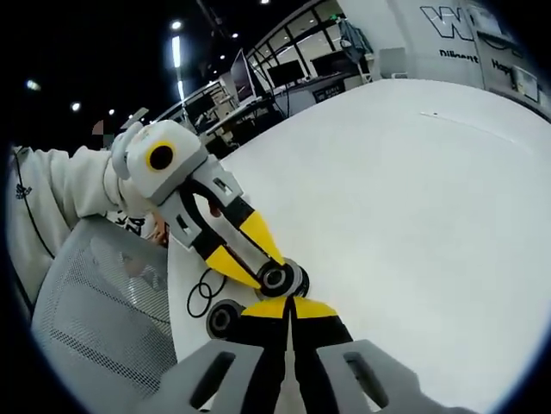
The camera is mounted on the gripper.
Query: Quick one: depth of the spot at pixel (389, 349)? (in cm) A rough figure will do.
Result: about 8 centimeters
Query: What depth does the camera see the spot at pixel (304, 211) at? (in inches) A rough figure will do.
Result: about 8 inches
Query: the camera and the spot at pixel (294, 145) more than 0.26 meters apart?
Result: yes
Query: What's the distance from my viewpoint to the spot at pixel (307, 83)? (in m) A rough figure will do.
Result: about 1.80 meters
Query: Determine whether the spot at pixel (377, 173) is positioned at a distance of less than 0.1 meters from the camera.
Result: no
